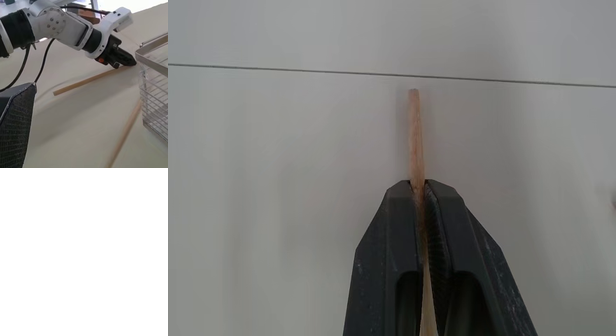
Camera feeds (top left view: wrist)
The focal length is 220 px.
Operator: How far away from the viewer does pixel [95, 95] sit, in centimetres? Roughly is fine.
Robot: Maybe 46 centimetres.
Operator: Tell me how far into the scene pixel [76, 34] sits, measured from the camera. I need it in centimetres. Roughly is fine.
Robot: Roughly 42 centimetres.
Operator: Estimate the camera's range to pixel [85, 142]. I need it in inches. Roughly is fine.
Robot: 14 inches from the camera.
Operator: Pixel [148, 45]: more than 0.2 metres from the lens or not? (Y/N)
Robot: Y
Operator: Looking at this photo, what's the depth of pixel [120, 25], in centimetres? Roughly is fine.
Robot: Pixel [120, 25] sits about 47 centimetres away.
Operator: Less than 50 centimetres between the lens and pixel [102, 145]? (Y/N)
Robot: Y
